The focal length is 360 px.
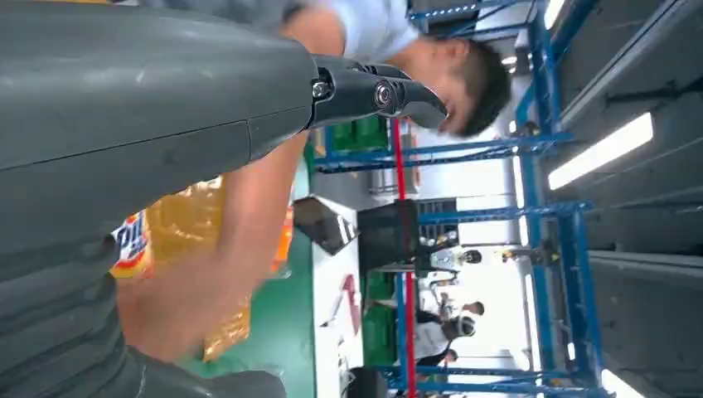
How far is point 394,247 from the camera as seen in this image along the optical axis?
1.959 metres
